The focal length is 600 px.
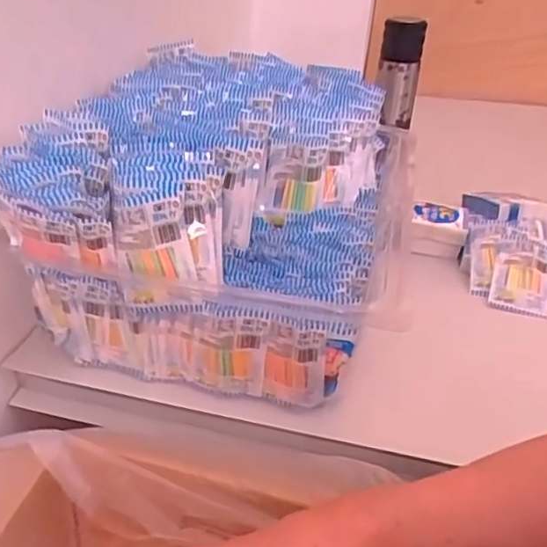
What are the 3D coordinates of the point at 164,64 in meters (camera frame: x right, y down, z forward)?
(-0.130, -0.248, 0.714)

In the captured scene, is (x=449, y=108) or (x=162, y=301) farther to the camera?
(x=449, y=108)

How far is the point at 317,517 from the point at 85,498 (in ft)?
0.629

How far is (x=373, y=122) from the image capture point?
672 millimetres

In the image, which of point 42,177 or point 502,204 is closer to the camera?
point 42,177

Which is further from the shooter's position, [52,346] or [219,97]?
[219,97]

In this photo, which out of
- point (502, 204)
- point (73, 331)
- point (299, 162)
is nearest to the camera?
point (73, 331)

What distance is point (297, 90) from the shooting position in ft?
2.376

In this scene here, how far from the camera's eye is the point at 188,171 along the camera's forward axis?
1.470ft

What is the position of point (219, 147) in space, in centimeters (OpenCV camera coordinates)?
(-4.6, -10.5, 50.5)

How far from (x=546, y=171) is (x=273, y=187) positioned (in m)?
1.054

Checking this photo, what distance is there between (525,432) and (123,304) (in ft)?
2.704

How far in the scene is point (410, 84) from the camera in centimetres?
97.1

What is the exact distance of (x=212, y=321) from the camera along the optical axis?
1.559 ft

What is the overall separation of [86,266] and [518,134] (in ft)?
4.114

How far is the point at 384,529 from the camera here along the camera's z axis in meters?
0.322

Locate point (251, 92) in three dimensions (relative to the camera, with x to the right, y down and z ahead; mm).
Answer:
(-25, -196, 660)

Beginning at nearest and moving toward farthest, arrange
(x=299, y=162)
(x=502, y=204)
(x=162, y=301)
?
(x=162, y=301) < (x=299, y=162) < (x=502, y=204)

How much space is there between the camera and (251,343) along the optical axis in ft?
1.609

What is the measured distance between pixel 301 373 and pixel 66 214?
0.220 m

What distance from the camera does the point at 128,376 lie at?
0.539 meters

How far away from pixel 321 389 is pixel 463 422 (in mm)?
638

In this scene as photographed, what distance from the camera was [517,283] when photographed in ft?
2.303
